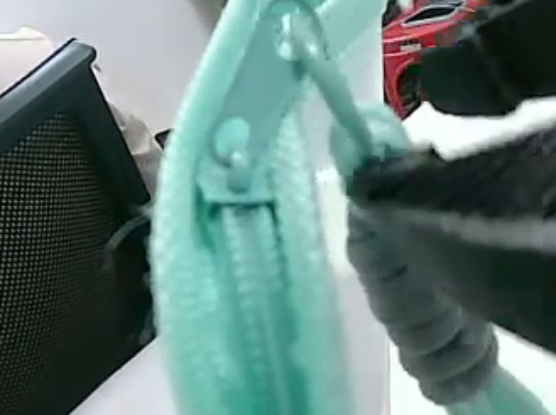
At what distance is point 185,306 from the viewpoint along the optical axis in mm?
90

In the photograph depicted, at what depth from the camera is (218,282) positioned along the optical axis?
91mm

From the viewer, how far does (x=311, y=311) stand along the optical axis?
93 millimetres

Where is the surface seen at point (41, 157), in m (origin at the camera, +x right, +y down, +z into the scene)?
(-0.152, -0.031, 0.508)

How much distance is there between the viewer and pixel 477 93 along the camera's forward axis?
0.115 m

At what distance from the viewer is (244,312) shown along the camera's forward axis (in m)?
0.091

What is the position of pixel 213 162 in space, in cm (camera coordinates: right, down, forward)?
(-0.8, -0.6, 9.6)

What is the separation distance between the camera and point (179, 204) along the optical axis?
0.311 ft

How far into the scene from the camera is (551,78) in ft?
0.354

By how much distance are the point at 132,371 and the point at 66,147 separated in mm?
158

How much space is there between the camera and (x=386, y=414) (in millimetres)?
328

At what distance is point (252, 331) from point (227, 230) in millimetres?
13

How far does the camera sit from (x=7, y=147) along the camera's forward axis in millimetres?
487

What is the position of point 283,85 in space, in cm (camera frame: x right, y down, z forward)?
(0.1, -1.6, 10.1)

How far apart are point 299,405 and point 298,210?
2.4cm
